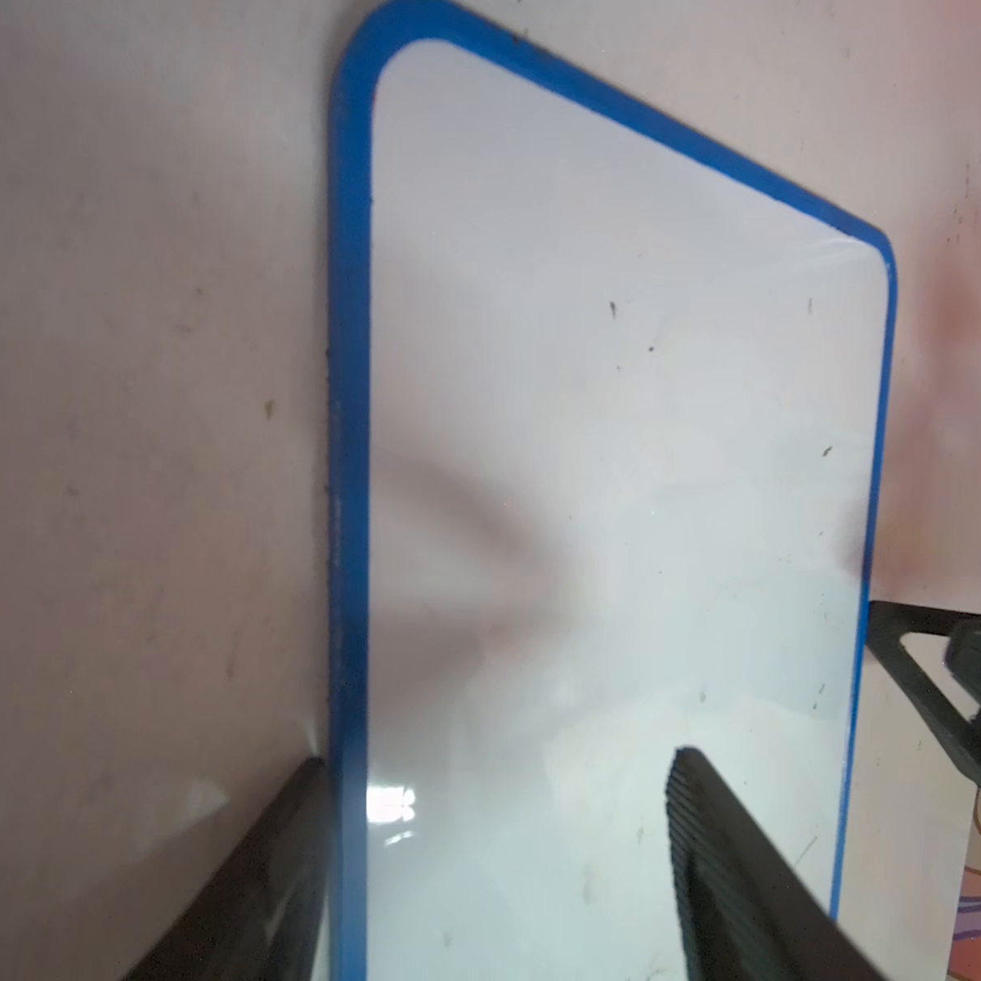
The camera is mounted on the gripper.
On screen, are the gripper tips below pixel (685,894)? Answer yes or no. No.
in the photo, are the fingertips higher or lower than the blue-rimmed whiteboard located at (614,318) In the photo, the fingertips appear lower than the blue-rimmed whiteboard located at (614,318).
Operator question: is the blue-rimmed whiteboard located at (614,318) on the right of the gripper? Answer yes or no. yes
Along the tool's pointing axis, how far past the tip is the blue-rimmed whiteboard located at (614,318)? 6.6cm along the approach axis.
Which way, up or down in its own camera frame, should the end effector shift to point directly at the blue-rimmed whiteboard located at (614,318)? I'd say up.
